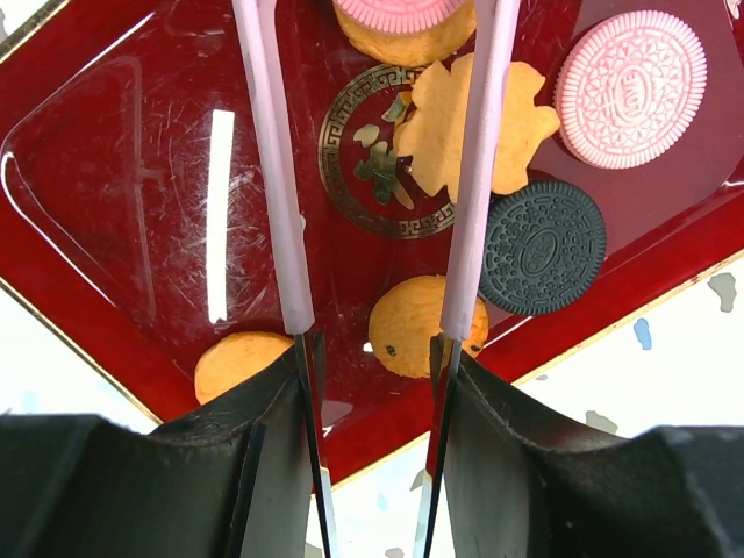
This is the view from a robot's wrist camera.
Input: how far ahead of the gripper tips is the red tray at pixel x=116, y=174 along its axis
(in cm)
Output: Approximately 4 cm.
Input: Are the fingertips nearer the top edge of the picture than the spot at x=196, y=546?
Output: Yes.
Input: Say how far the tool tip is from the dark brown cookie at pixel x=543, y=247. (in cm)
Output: Approximately 6 cm.
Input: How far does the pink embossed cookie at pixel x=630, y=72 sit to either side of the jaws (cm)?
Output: 8 cm to the right.
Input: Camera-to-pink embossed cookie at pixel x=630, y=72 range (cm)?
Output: Approximately 13 cm.
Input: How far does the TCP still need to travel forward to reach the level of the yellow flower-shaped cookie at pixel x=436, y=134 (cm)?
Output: Approximately 4 cm.
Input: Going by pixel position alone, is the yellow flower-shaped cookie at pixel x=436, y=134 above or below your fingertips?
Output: Above.
